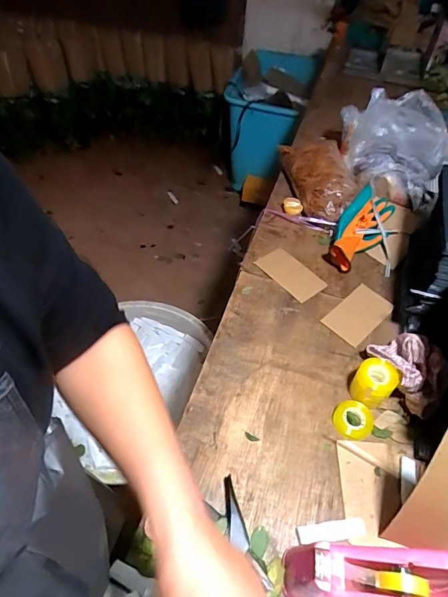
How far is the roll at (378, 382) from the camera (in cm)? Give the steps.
Edges: (387, 360), (364, 405)
Real size ≈ 8.0 cm
Size in the image = √((387 − 364)² + (405 − 360)²) = 51 px
Focal length ≈ 410 px
Distance from the camera = focal length × real size / size in the image = 410 × 8.0 / 51 = 64.3 cm
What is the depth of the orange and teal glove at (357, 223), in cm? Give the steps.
Edges: (386, 199), (332, 264)
Real size ≈ 18.2 cm
Size in the image = √((386 − 332)² + (264 − 199)²) = 85 px
Distance from the camera = focal length × real size / size in the image = 410 × 18.2 / 85 = 87.8 cm
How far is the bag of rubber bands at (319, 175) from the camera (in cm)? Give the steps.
Edges: (298, 145), (336, 221)
Real size ≈ 20.4 cm
Size in the image = √((336 − 298)² + (221 − 145)²) = 85 px
Distance from the camera = focal length × real size / size in the image = 410 × 20.4 / 85 = 98.4 cm
